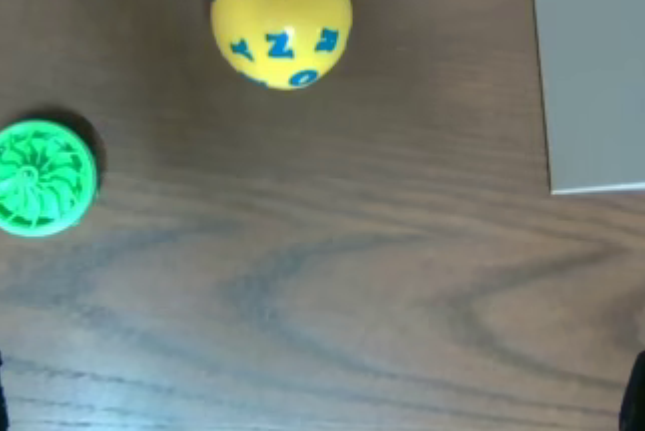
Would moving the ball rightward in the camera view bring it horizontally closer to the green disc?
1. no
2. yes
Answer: 1. no
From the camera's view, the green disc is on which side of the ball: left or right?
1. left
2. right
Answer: 1. left
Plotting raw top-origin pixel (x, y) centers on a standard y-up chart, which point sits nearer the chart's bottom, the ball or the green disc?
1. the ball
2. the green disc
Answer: 1. the ball
